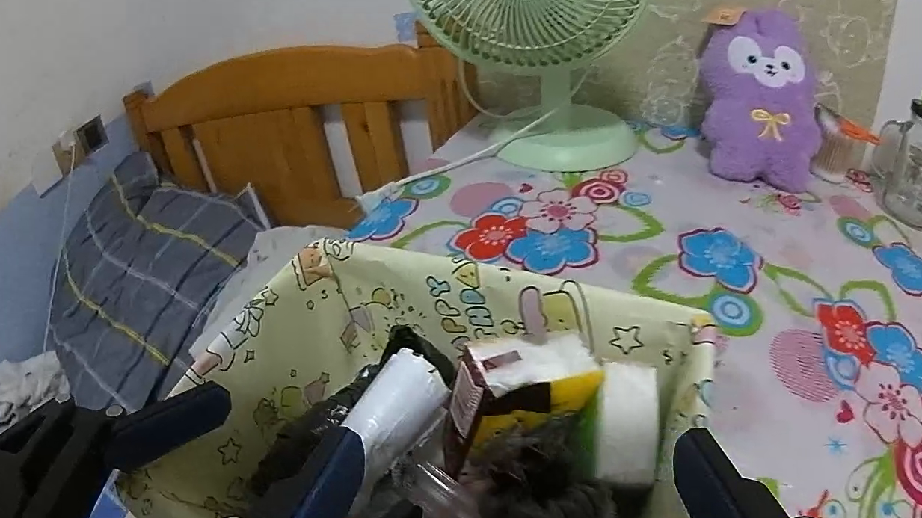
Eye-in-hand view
Coming at the yellow-green sponge from the side opposite the white roll: is that the right or left in the camera image? -> right
If this image were projected onto a thin translucent screen, which side of the purple plush toy would the white roll seem to be on, left or right, to someone standing behind the screen? -> right
If a visual-servo error is the yellow-green sponge's pixel position minus the purple plush toy's, does the x part of that error point right or left? -> left
Would the white roll need a longer hook than the purple plush toy to pull it in to the camera? -> no
Is it true that the part of the pale yellow cartoon-print fabric bin @ [275, 323] is anywhere but the right half of the image? -> yes
If a portrait-mode effect kept the foreground crisp and blurred the background, which of the purple plush toy or the white roll would end up sharper? -> the white roll
